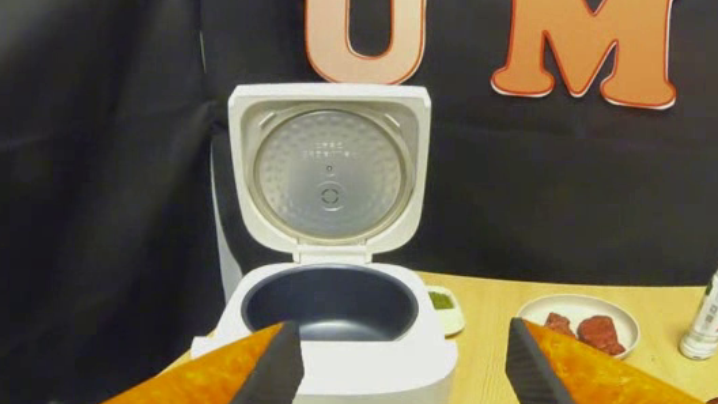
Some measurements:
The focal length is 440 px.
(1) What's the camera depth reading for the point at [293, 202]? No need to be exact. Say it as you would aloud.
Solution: Fifty-seven centimetres.
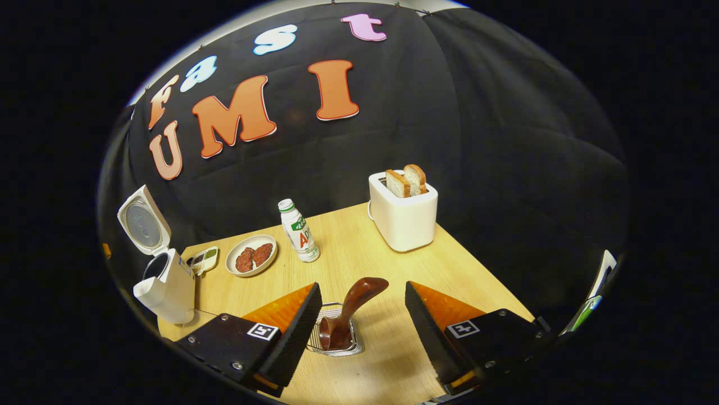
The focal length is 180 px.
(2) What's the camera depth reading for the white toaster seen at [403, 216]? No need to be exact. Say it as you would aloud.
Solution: Thirty-six centimetres.
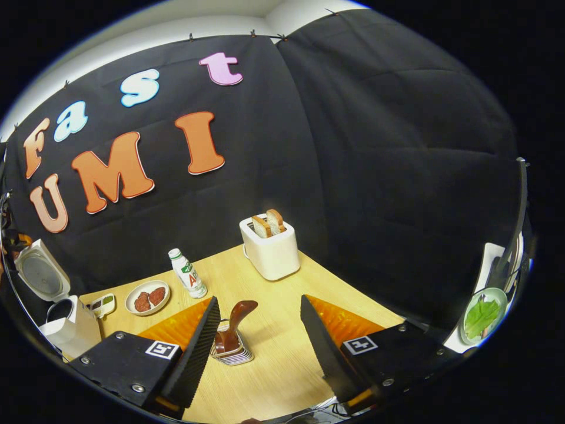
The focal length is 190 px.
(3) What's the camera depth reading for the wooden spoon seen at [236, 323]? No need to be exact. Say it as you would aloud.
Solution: Twenty-three centimetres.
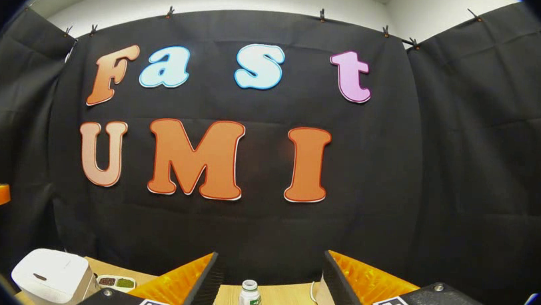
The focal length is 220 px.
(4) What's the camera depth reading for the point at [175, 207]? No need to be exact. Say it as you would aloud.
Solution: Seventy centimetres.
